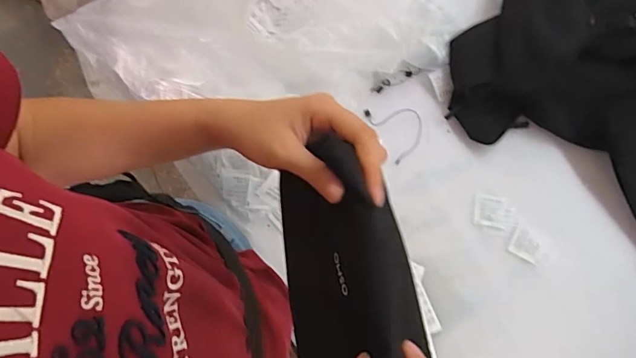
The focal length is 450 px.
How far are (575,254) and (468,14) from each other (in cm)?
35.3

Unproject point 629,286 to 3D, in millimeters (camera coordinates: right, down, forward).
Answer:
(384, 132, 553)

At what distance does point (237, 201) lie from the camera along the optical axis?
56.3 cm

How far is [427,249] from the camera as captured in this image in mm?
562

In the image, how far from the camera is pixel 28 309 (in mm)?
191

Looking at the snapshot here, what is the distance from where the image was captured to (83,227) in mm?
223

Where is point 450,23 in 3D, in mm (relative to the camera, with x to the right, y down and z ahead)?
(183, -215, 624)

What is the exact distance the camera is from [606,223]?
1.888ft

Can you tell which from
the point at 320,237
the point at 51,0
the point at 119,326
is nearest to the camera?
the point at 119,326

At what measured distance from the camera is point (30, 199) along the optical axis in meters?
0.212

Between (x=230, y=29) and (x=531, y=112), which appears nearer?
(x=230, y=29)

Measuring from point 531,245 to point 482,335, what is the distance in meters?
0.128

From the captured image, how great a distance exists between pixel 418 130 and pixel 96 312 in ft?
1.574

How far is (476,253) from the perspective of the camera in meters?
0.559

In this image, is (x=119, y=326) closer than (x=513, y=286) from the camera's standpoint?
Yes

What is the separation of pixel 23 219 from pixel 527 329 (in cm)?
53.8

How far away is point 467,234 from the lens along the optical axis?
566 millimetres

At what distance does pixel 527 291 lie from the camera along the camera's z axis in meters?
0.549

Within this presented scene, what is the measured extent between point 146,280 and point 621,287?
565 mm

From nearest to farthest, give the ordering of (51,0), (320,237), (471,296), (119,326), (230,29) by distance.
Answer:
(119,326), (320,237), (230,29), (471,296), (51,0)

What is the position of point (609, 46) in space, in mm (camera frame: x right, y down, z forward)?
(381, -174, 587)

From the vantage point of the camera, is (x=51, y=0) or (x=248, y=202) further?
(x=51, y=0)

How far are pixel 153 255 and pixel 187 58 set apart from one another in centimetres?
35.0
